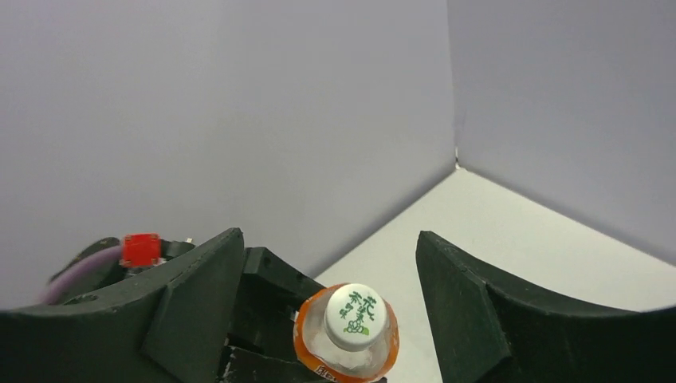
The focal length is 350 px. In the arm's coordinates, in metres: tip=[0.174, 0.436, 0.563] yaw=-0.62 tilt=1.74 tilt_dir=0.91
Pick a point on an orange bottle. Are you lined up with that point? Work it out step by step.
Orange bottle: pixel (346, 331)
Going straight down, the gripper lands at: (349, 286)
Offset right in the picture ≈ -0.004 m
Offset up in the picture ≈ -0.020 m
Picture right, in the arm's axes = (cos(yaw), sin(yaw)) = (cos(-0.62), sin(-0.62)) = (0.814, -0.581)
Picture up, in the arm's axes = (-sin(yaw), cos(yaw)) = (0.581, 0.814)
Move = offset right × picture right + offset up × picture up = -0.004 × (0.814, -0.581) + (-0.020) × (0.581, 0.814) = (-0.015, -0.014) m
Target = tip + move = (0.174, 0.436) + (-0.015, -0.014) = (0.159, 0.422) m
Distance to move = √((-0.015)² + (-0.014)²) = 0.021 m
Lined up (within 0.02 m)? 0.021 ≥ 0.02, so no
